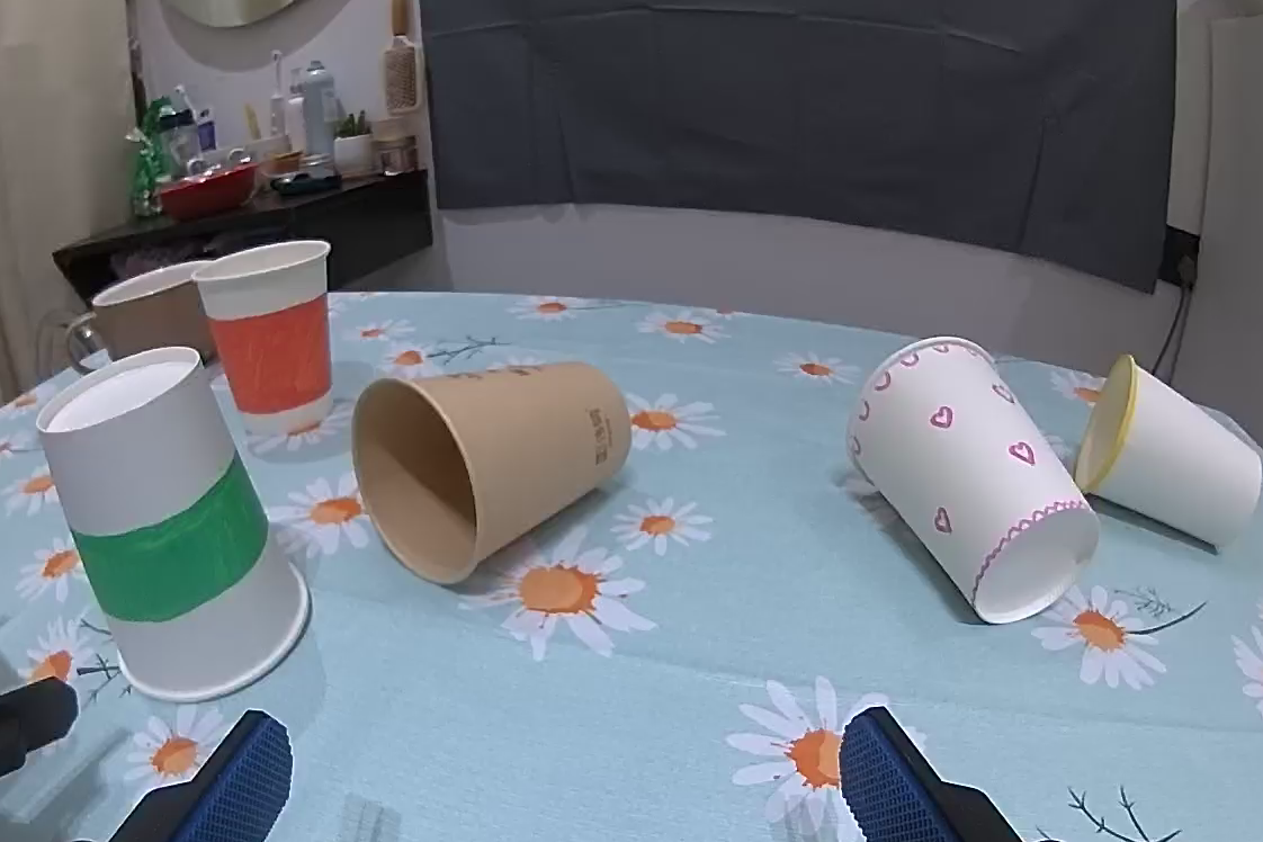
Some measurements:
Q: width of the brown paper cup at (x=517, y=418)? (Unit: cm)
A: 6 cm
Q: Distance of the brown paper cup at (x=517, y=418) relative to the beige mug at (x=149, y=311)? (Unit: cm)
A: 33 cm
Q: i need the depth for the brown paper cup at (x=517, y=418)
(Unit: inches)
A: 9 in
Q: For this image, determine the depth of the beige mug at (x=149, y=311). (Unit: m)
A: 0.39 m
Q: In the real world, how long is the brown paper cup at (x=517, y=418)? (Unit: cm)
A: 10 cm
